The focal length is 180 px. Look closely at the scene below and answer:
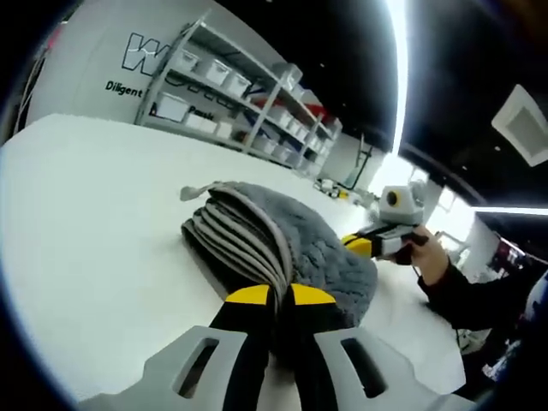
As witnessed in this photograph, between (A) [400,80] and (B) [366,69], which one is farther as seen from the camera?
(B) [366,69]

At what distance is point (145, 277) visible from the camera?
0.363 ft

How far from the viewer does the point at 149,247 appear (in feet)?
0.463

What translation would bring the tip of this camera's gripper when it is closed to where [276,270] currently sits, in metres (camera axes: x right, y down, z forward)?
(0.002, -0.005, -0.002)

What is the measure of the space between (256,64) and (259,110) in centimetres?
69.1

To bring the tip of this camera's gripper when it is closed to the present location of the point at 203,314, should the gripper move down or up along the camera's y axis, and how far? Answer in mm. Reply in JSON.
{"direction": "down", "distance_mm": 35}

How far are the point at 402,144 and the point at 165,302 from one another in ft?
20.491

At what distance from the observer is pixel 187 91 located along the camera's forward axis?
6.149 ft

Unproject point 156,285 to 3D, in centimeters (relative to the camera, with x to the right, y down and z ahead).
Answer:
(-9.7, 6.5, 11.2)

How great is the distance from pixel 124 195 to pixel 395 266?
25.92 inches

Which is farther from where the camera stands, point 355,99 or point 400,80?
point 355,99

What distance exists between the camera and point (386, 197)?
0.909 feet

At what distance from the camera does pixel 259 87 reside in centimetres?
264.6

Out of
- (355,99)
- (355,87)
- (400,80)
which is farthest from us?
(355,99)

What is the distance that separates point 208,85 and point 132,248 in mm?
2036

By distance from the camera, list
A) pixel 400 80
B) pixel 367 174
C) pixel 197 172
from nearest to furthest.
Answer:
pixel 197 172 < pixel 400 80 < pixel 367 174

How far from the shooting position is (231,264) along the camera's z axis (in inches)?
5.28

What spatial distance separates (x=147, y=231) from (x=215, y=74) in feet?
6.665

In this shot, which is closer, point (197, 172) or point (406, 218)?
point (406, 218)

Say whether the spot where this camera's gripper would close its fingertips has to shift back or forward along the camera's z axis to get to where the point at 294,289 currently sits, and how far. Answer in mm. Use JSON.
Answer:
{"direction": "back", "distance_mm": 20}

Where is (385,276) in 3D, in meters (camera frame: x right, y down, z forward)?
(0.253, 0.168, 0.344)

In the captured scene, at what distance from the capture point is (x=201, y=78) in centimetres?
145.2

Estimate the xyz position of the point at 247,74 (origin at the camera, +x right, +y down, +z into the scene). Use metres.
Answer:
(-0.482, -2.072, 2.332)

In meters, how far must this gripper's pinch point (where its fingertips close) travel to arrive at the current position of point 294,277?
0.019

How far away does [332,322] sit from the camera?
0.071 m

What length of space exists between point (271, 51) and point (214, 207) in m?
3.860

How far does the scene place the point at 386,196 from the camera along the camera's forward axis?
0.277 meters
